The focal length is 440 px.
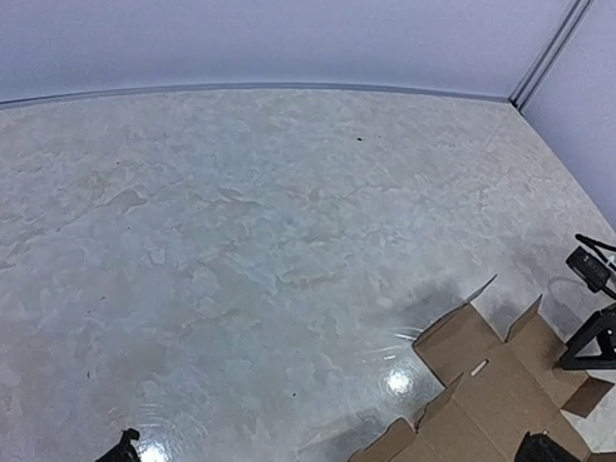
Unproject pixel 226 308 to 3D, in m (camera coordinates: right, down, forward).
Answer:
(-0.074, 0.069, 0.392)

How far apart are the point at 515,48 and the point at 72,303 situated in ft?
2.865

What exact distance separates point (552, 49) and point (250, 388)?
0.892 metres

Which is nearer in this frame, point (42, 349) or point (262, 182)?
point (42, 349)

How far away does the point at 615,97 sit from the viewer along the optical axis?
0.697 m

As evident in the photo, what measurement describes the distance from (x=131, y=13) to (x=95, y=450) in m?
0.485

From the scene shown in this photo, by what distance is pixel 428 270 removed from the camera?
48.6 cm

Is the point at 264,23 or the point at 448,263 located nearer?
the point at 448,263

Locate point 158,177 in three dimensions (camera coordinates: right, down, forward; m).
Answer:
(-0.164, -0.059, 0.467)

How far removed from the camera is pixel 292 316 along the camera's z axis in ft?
1.325

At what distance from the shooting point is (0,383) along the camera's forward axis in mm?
286

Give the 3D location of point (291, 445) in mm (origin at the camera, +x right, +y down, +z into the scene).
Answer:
(-14, 171, 327)

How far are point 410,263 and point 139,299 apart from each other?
0.289 metres

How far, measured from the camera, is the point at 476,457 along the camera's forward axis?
355mm

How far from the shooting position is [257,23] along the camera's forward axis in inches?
22.36

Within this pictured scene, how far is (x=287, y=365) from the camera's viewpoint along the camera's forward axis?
372 millimetres

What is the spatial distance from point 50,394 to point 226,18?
1.612 feet

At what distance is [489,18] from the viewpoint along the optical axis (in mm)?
694

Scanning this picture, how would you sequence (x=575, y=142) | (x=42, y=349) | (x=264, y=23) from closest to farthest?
(x=42, y=349)
(x=264, y=23)
(x=575, y=142)

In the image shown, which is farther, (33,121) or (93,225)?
(33,121)

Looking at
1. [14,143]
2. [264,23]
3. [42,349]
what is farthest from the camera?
[264,23]

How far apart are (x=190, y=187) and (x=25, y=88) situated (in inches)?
11.53

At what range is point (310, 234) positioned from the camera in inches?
18.68
